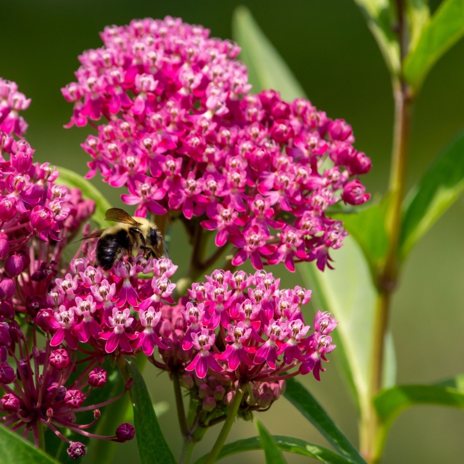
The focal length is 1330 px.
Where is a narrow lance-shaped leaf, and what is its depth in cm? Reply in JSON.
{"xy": [351, 258], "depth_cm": 32.7}
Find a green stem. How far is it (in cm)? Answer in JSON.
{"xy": [386, 302], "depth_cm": 30.2}
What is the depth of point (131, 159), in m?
0.255
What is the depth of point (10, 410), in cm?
23.7
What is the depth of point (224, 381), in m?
0.238
